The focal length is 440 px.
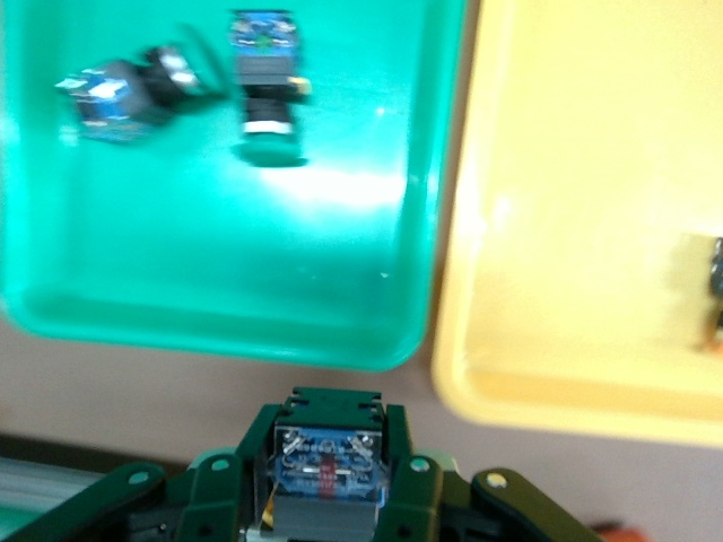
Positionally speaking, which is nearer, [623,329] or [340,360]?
[340,360]

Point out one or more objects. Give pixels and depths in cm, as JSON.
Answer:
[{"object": "button", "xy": [325, 464], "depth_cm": 13.3}]

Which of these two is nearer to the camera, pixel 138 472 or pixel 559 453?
pixel 138 472

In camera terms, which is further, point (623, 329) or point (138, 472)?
point (623, 329)

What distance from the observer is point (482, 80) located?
24.1cm

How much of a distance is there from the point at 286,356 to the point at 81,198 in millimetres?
163

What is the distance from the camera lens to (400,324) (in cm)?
26.8

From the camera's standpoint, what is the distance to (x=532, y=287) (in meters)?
0.281

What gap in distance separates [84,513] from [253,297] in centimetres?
18.6

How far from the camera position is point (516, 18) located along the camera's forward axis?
10.31 inches

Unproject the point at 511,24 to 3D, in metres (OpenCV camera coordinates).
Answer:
(0.081, -0.137, 0.239)

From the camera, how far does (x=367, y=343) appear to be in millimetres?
270

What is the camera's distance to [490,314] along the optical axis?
28.3 centimetres

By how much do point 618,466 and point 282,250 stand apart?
27.3cm

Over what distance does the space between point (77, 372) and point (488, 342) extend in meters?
0.269

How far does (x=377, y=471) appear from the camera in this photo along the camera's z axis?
132mm

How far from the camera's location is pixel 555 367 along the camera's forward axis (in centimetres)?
28.9

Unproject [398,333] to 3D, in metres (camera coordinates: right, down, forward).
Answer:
(0.021, 0.037, 0.268)
